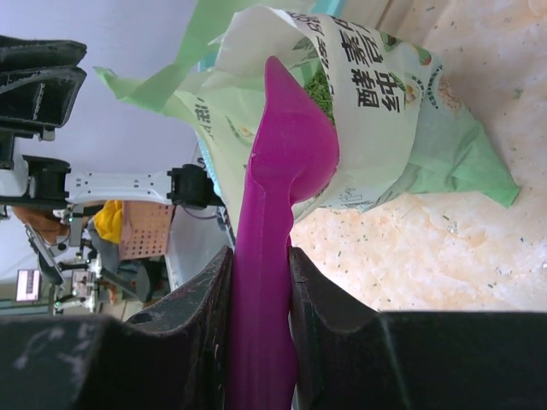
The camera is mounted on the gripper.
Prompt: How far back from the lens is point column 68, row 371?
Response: 3.1 cm

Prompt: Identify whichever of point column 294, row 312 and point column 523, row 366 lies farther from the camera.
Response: Point column 294, row 312

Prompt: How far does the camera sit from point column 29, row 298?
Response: 330.7 cm

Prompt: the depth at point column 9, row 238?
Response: 327.1 cm

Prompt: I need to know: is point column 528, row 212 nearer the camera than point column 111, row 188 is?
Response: Yes

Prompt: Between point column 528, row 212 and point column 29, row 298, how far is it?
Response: 412.5 cm

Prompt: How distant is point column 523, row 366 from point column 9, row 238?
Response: 418.2 cm

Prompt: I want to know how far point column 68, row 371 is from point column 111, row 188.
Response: 68.6 cm

